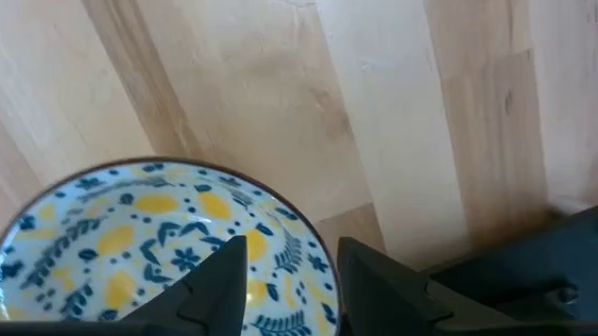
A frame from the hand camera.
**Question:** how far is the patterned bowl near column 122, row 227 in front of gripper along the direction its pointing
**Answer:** 3.4 cm.

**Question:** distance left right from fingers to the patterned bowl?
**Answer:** Left: 6.8 cm.

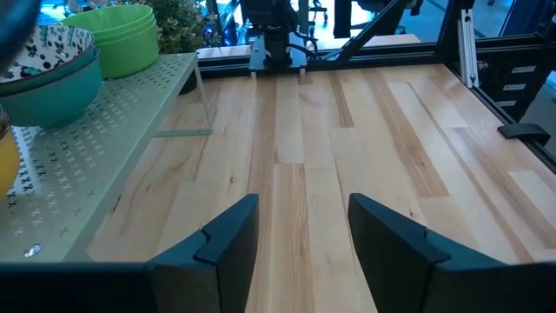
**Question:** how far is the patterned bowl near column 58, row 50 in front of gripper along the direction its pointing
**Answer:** 21.8 cm.

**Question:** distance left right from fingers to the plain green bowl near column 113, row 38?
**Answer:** Left: 19.8 cm.

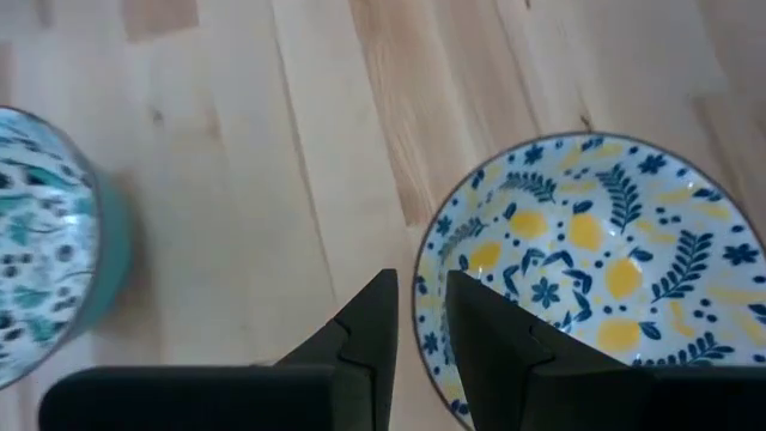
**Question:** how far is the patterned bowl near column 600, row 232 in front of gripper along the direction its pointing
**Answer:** 6.4 cm.

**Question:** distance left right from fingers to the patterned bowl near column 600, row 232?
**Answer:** Right: 8.5 cm.

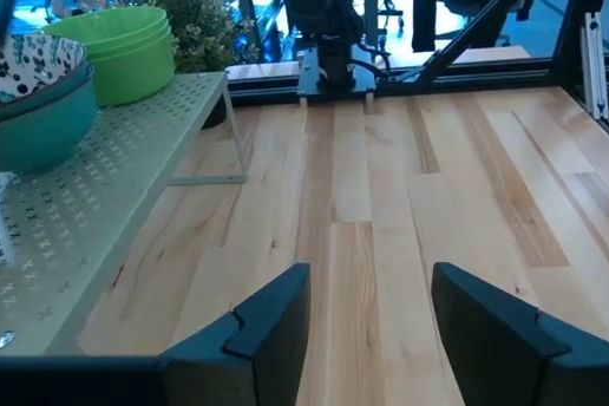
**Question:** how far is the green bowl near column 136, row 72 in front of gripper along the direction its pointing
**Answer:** 26.2 cm.

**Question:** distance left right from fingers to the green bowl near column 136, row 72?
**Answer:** Left: 19.1 cm.

